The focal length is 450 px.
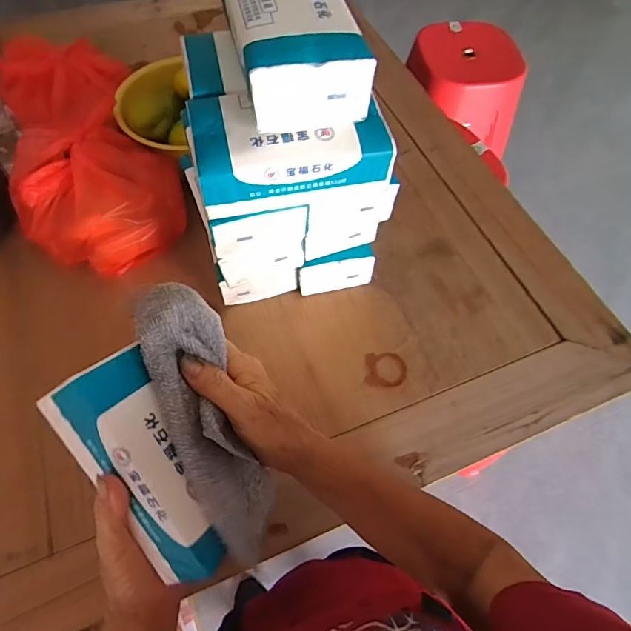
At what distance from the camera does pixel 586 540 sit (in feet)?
4.10

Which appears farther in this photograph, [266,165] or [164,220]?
[164,220]

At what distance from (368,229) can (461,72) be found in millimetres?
1006

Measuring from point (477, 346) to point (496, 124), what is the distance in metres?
0.95

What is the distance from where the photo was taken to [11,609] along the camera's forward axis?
0.40m

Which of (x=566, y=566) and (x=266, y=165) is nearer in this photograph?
(x=266, y=165)

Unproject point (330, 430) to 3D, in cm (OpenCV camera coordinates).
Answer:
(1.6, 12.2, 47.9)

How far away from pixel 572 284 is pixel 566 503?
961mm

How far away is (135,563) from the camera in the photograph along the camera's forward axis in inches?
12.18

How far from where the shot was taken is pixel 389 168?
1.248ft

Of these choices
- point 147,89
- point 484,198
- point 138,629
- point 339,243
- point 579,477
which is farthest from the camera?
point 579,477

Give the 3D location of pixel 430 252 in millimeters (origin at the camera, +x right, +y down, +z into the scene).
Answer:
(151, -82, 592)

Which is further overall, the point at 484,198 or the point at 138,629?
the point at 484,198

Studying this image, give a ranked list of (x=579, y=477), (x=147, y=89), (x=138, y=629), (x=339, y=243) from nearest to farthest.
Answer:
1. (x=138, y=629)
2. (x=339, y=243)
3. (x=147, y=89)
4. (x=579, y=477)

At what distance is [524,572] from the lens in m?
0.35

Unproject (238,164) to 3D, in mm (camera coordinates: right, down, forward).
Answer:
(-59, -116, 345)

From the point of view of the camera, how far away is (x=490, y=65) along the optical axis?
3.929 ft

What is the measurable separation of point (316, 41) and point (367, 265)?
262 millimetres

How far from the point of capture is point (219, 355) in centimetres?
33.6

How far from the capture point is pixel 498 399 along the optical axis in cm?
50.3

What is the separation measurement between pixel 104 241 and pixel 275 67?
1.014ft

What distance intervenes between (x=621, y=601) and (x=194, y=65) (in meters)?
1.62

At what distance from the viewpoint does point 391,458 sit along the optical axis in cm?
46.9
